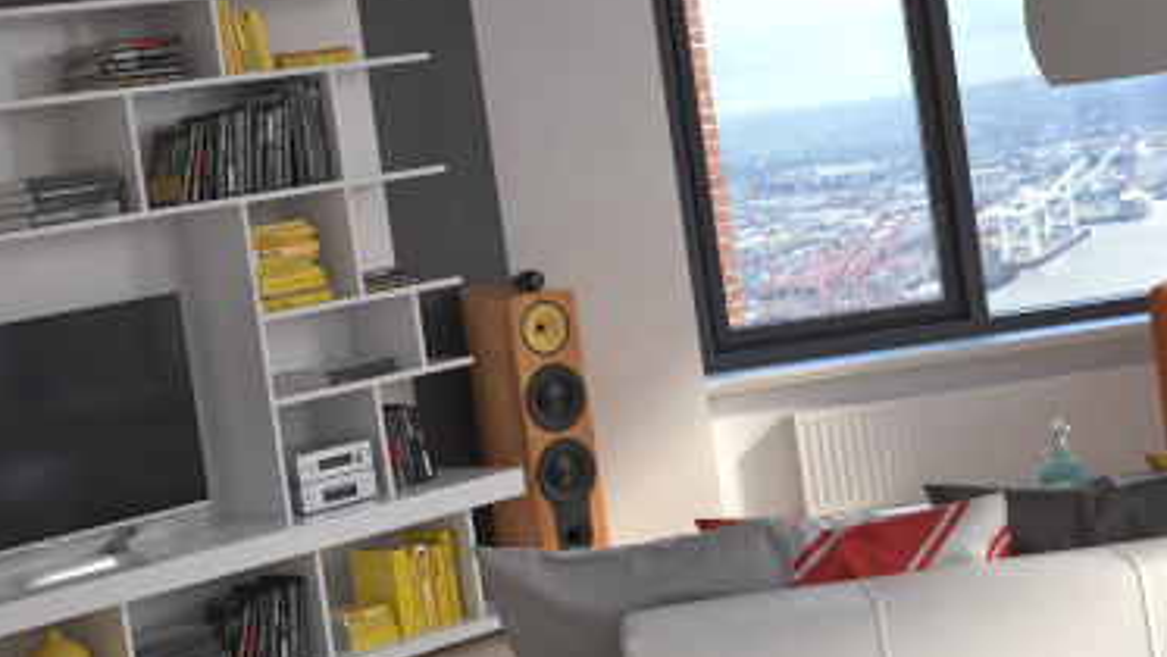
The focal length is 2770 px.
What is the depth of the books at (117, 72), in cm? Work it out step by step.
Endpoints: (61, 76), (183, 64)
Actual size ≈ 35.3 cm
Apparent size = √((183 − 61)² + (76 − 64)²) = 123 px
Depth = focal length × actual size ÷ apparent size = 2770 × 35.3 ÷ 123 = 795.0 cm
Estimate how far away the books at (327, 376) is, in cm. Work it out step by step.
Endpoints: (272, 385), (397, 367)
Actual size ≈ 38.6 cm
Apparent size = √((397 − 272)² + (385 − 367)²) = 126 px
Depth = focal length × actual size ÷ apparent size = 2770 × 38.6 ÷ 126 = 848.6 cm
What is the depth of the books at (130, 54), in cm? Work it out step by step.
Endpoints: (65, 54), (181, 52)
Actual size ≈ 33.4 cm
Apparent size = √((181 − 65)² + (54 − 52)²) = 116 px
Depth = focal length × actual size ÷ apparent size = 2770 × 33.4 ÷ 116 = 797.6 cm
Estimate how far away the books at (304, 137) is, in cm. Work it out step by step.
Endpoints: (285, 79), (301, 184)
Actual size ≈ 31.9 cm
Apparent size = √((301 − 285)² + (184 − 79)²) = 106 px
Depth = focal length × actual size ÷ apparent size = 2770 × 31.9 ÷ 106 = 833.6 cm
